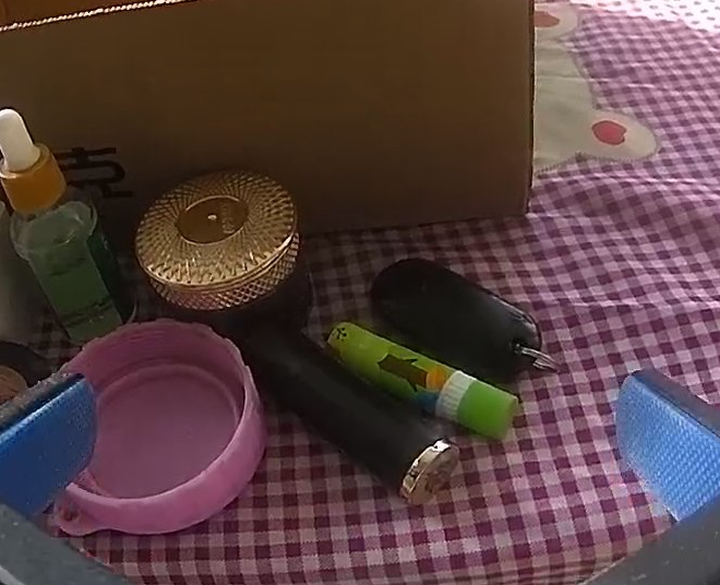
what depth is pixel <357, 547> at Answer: 21.8cm
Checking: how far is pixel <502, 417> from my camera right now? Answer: 23.1cm
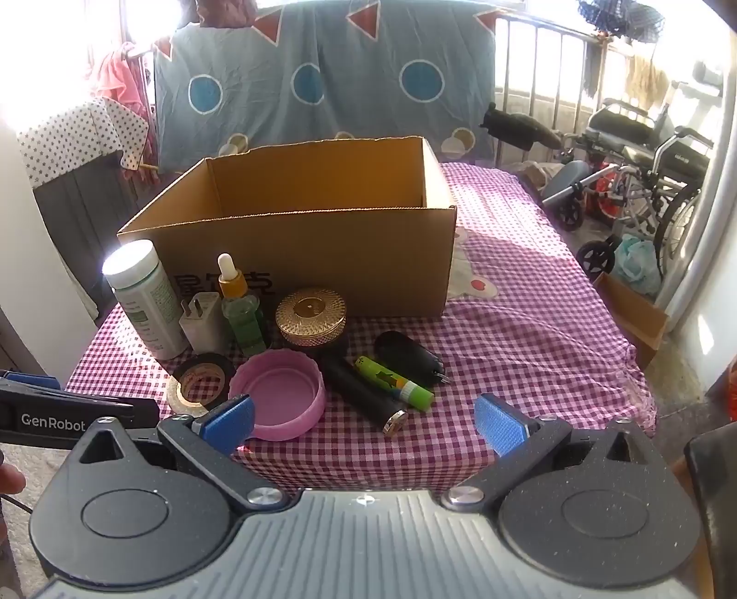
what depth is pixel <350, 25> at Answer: 105.9cm
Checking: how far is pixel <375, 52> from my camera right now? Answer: 114.3cm
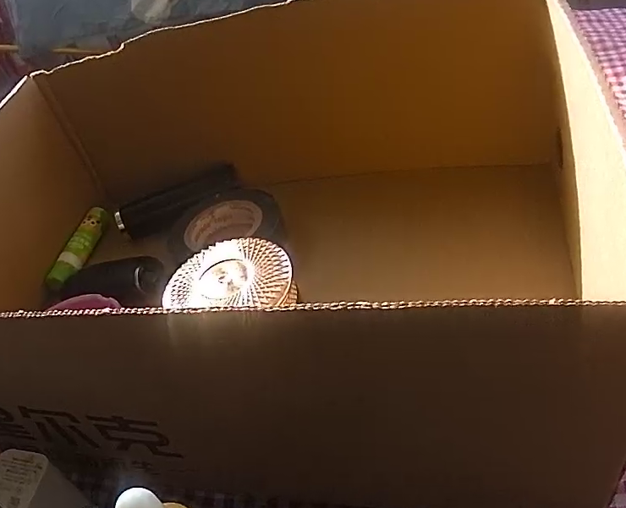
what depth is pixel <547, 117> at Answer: 30.0cm
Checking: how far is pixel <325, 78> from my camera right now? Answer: 31.5cm
